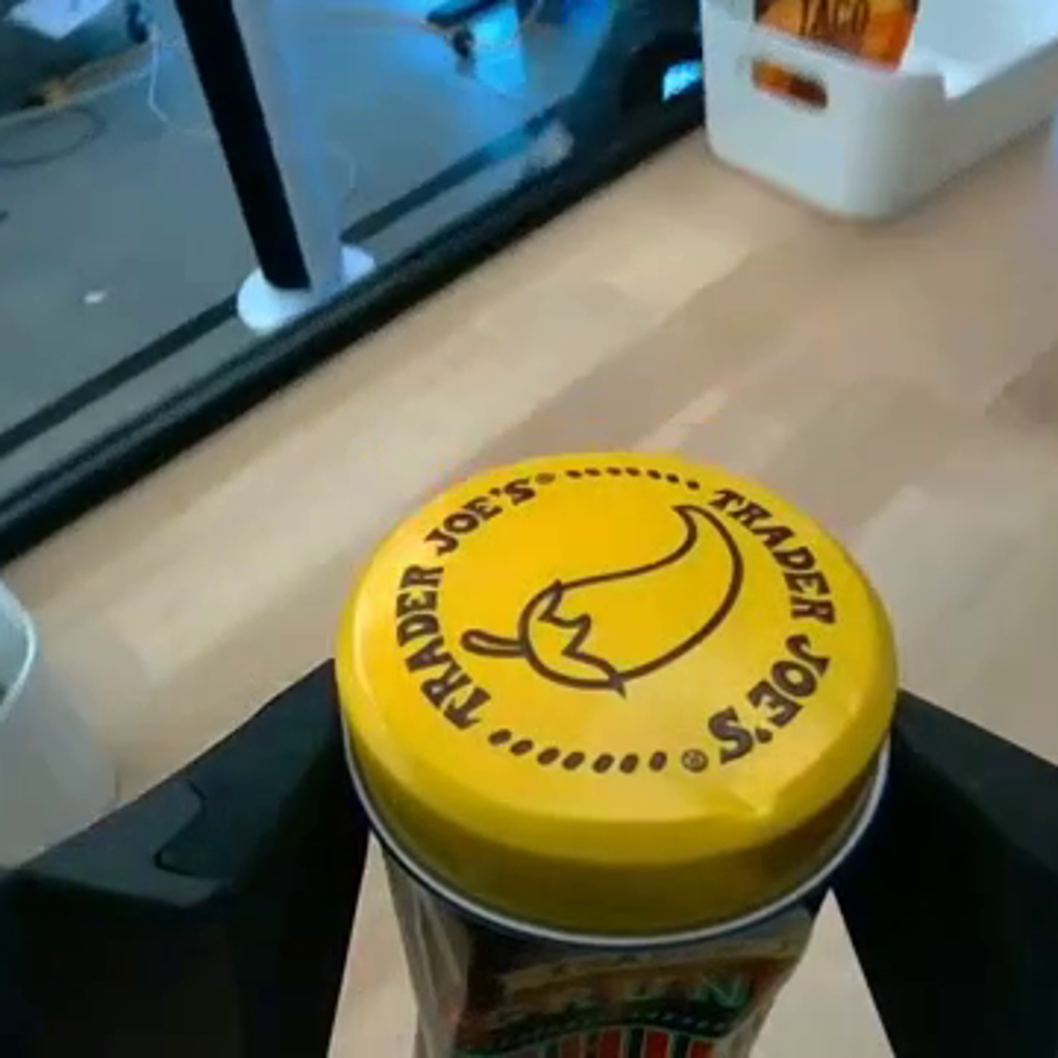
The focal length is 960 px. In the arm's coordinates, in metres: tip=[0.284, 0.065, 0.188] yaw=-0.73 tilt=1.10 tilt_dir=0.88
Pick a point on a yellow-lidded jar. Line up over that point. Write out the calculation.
Yellow-lidded jar: at (615, 683)
Where the gripper would land: (563, 704)
Offset right in the image ≈ 0.003 m
Offset up in the image ≈ -0.016 m (as if seen from straight overhead; perspective puts the point's pixel above the landing spot)
Image right, in the arm's axes = (cos(yaw), sin(yaw)) = (cos(-0.73), sin(-0.73)) = (0.745, -0.667)
Image up, in the arm's axes = (-sin(yaw), cos(yaw)) = (0.667, 0.745)
Move = offset right × image right + offset up × image up = 0.003 × (0.745, -0.667) + (-0.016) × (0.667, 0.745) = (-0.008, -0.014) m
Goal = tip + move = (0.284, 0.065) + (-0.008, -0.014) = (0.276, 0.051) m
Distance to move = √((-0.008)² + (-0.014)²) = 0.016 m
Already lined up (within 0.02 m)? 0.016 < 0.02, so yes
